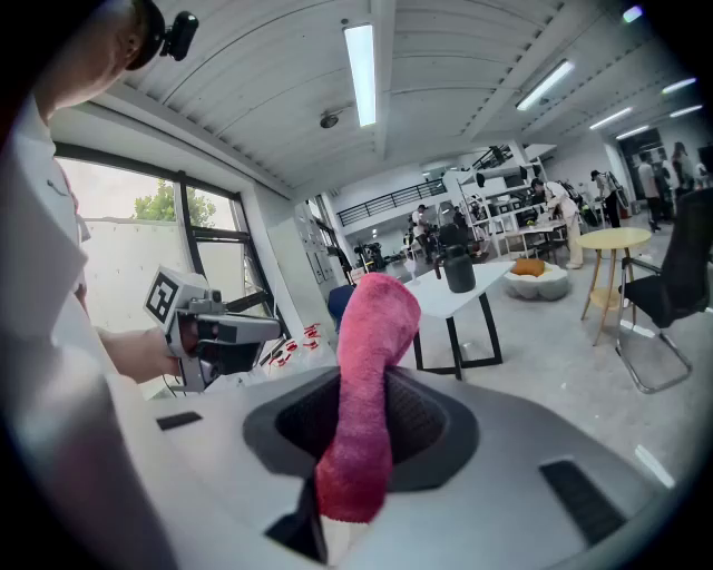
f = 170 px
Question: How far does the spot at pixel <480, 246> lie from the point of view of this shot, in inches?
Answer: I'd estimate 106.8in.

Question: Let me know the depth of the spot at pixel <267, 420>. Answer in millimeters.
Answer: It's 50mm away.

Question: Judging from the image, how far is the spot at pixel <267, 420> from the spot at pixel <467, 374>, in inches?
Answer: It's about 58.0in.

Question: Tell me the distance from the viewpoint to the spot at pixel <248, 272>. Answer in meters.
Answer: About 2.042m.

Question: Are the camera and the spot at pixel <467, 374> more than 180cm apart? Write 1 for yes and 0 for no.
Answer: 0

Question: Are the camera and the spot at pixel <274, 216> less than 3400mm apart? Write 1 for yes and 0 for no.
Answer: 1

